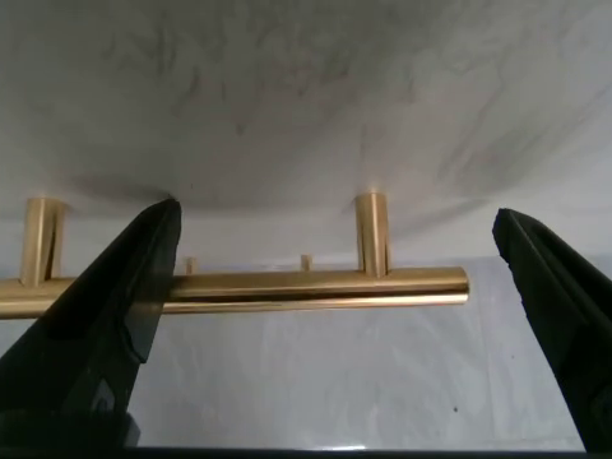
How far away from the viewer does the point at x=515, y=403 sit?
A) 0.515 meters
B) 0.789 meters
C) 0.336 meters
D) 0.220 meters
A

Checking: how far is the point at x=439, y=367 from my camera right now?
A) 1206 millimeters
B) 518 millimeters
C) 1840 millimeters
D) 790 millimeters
B

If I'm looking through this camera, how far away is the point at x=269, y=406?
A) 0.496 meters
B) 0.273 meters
A

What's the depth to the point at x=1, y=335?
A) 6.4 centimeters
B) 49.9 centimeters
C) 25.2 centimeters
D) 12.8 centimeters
B

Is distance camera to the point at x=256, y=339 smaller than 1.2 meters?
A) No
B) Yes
B

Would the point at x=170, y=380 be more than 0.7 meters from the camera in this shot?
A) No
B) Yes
A

